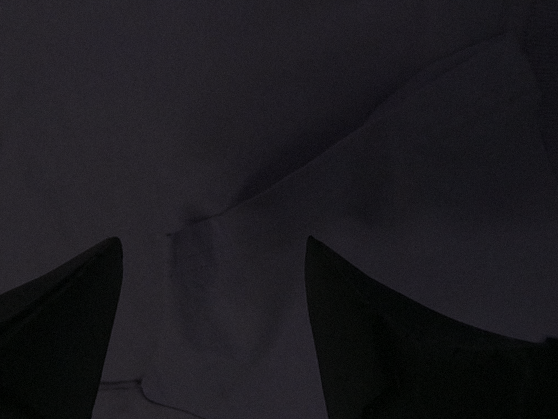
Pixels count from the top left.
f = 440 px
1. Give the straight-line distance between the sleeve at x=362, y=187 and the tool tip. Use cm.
About 6 cm straight-line.
